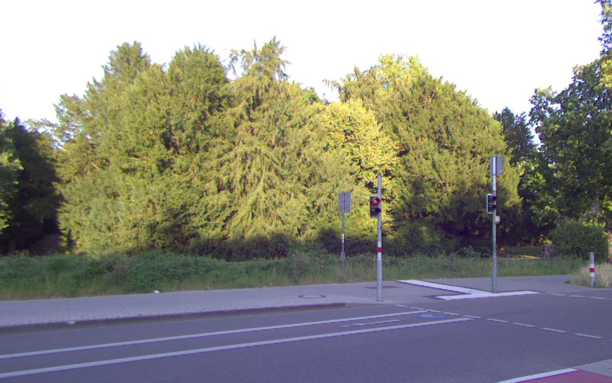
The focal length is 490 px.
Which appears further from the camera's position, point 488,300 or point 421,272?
point 421,272

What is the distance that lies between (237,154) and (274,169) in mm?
3329

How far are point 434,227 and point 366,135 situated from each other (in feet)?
28.7

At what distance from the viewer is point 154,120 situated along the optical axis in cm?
3317

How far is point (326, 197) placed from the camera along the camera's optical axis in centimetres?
3470

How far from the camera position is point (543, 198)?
1863 inches

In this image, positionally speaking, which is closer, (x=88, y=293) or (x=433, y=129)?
(x=88, y=293)

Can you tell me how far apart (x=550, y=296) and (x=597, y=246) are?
78.6ft

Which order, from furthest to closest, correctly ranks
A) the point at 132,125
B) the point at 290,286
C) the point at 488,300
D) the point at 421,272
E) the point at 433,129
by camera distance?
the point at 433,129
the point at 132,125
the point at 421,272
the point at 290,286
the point at 488,300

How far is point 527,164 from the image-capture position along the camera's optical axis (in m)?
51.1

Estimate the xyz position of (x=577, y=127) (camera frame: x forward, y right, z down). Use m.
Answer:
(47.85, 27.52, -6.29)

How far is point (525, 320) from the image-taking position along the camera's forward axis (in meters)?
8.85

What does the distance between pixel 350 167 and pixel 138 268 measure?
81.6 ft

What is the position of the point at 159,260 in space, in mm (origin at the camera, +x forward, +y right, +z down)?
(16497, -4732, 2163)

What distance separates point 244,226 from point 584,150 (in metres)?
33.2

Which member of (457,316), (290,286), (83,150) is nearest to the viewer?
(457,316)

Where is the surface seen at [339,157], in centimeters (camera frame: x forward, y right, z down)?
(3441, 241, -226)

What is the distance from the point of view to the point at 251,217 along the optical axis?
34.8 metres

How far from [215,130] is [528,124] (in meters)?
39.2

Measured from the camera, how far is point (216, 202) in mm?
34516

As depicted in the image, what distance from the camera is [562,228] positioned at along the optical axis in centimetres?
3392

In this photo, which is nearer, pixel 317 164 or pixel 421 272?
pixel 421 272

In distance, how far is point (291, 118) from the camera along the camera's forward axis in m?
36.1
